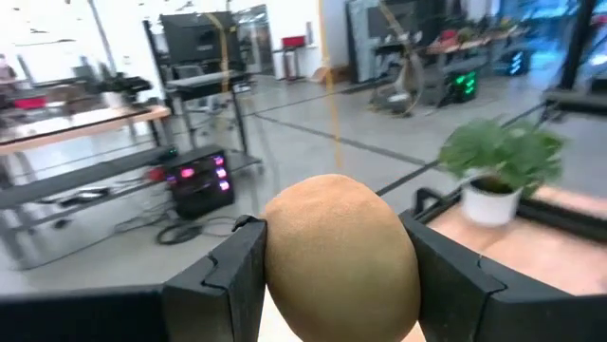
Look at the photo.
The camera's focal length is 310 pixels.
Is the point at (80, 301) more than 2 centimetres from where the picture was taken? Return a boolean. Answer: true
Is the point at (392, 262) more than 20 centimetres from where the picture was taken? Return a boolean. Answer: false
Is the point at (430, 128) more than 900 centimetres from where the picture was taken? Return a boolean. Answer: false
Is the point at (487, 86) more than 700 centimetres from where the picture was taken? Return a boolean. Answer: false
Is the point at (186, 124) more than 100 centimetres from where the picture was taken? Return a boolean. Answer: true
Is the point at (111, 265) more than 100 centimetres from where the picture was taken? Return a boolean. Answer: true
